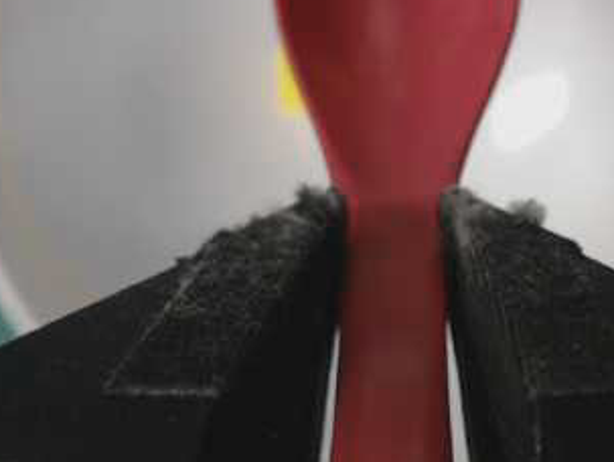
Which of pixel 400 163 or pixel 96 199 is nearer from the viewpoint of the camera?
pixel 400 163

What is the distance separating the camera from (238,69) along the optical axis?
0.956 feet

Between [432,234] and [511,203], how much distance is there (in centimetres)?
11.3

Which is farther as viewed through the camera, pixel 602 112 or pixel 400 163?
pixel 602 112

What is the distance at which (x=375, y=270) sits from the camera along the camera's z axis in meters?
0.163

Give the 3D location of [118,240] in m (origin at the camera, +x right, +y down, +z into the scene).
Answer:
(-0.038, 0.002, 0.272)

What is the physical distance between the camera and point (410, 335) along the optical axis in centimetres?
15.8

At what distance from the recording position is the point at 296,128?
29.4 cm

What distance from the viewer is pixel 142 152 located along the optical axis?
281 millimetres

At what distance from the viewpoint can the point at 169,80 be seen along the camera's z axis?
285 mm

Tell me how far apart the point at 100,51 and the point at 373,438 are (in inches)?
5.76

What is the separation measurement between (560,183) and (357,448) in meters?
0.141

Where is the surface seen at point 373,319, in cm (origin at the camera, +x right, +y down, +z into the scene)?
(0.8, 1.1, 15.9)

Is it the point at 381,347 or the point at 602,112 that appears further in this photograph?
the point at 602,112

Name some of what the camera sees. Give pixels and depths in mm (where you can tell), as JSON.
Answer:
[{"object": "bowl", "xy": [82, 82], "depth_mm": 271}, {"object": "block", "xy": [286, 88]}]

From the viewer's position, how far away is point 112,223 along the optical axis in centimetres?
27.2

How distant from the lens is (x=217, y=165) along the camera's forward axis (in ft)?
0.953

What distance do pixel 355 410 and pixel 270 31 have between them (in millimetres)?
153
